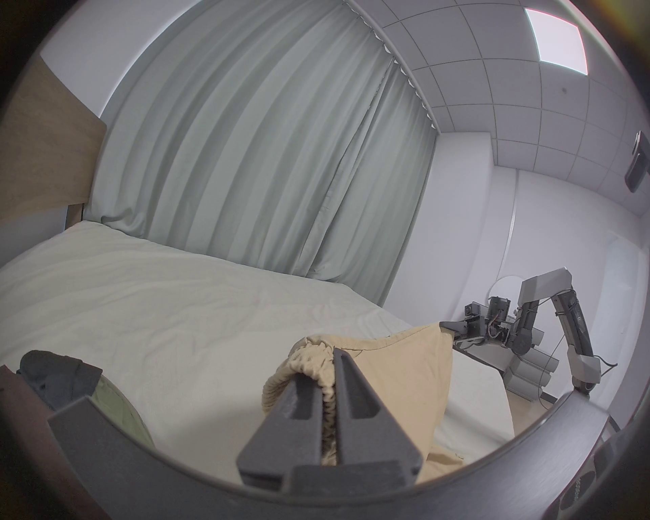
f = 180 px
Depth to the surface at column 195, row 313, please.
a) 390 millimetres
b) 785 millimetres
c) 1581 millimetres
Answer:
a)
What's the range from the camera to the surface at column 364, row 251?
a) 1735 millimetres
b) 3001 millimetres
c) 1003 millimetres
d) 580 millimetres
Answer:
a)
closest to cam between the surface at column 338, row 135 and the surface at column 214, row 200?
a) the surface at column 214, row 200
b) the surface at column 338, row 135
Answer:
a)
